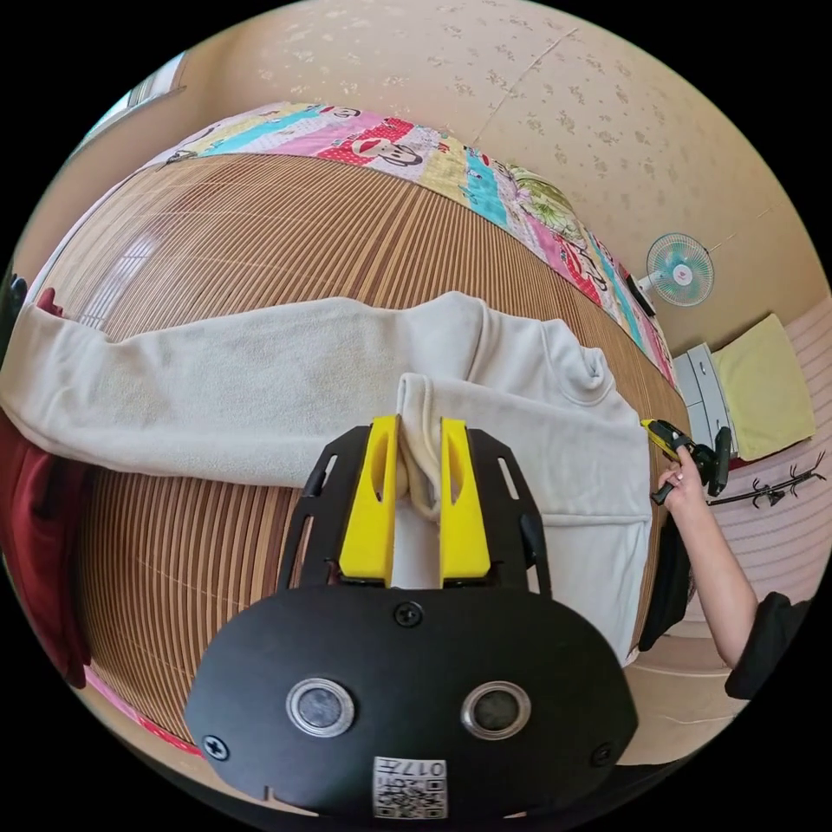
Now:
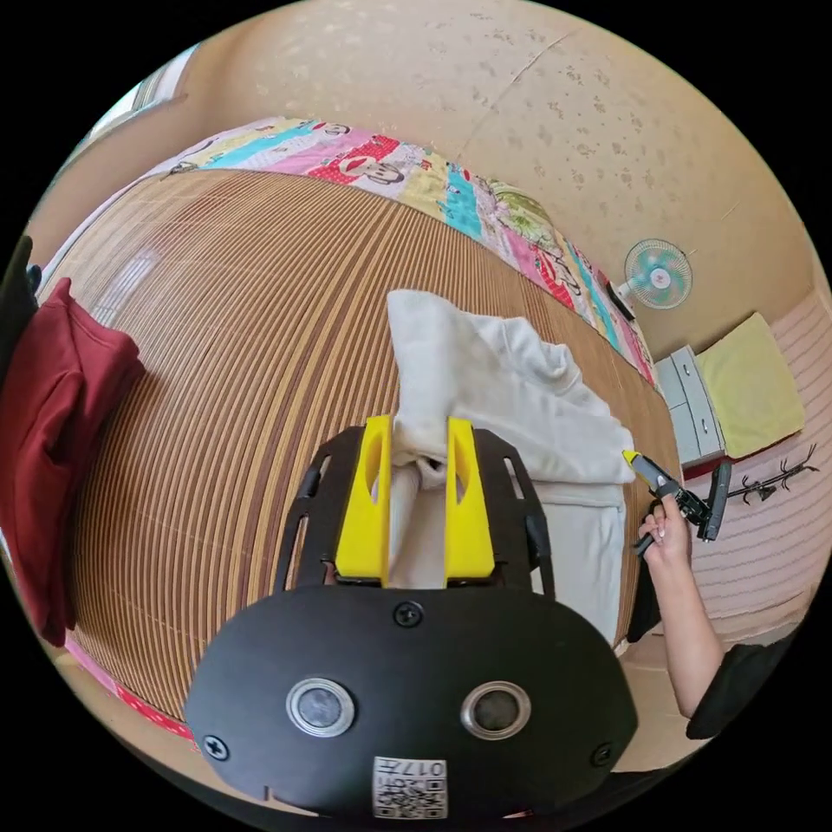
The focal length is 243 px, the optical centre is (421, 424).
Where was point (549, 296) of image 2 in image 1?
[578, 291]
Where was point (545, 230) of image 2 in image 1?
[569, 220]
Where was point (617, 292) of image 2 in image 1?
[638, 286]
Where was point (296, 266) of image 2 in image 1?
[308, 256]
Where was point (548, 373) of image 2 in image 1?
[586, 384]
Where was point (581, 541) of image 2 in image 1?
[607, 558]
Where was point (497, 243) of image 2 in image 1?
[523, 232]
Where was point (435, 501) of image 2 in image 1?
hidden
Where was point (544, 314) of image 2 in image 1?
[575, 311]
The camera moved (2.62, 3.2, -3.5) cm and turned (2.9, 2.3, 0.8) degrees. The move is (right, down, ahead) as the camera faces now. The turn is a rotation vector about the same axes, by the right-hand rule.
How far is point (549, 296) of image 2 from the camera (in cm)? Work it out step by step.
In image 1: (578, 291)
Lens distortion: too large to triangulate
Depth by eye ≈ 57.0 cm
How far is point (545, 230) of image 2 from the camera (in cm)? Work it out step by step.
In image 1: (569, 220)
Lens distortion: too large to triangulate
Depth by eye ≈ 72.5 cm
